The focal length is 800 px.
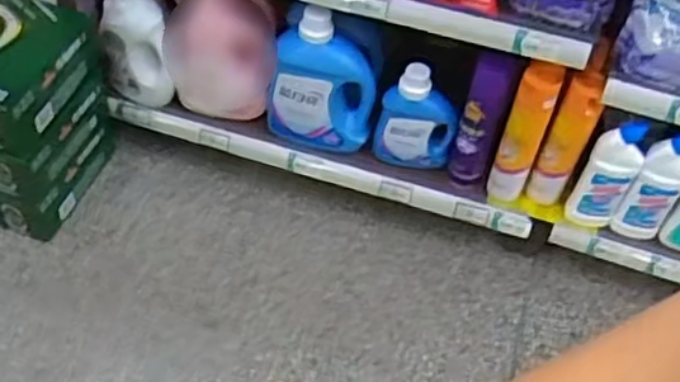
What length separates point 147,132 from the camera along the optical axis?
5.506 feet

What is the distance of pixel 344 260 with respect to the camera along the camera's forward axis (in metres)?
1.587

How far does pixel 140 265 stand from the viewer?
1.587 m

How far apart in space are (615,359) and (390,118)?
1.202m

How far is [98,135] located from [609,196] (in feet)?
3.290

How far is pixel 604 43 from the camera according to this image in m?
1.314

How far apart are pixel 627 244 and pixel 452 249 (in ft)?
1.078

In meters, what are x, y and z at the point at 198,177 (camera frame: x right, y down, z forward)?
(-0.307, -0.031, 1.701)

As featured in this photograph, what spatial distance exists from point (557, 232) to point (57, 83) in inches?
38.28

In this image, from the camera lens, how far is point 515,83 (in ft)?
4.440

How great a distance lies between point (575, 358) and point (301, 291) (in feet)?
4.060

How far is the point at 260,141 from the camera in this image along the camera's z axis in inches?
62.31

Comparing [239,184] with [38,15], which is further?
[239,184]

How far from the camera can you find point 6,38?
140.5 centimetres

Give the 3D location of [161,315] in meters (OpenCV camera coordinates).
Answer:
(-0.331, 0.229, 1.465)

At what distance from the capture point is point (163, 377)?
136.6cm

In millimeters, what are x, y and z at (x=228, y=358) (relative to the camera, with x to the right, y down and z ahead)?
(-204, 303, 1447)

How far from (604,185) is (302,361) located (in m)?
0.616

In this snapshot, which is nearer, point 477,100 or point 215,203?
point 477,100

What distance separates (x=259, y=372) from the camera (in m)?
1.349
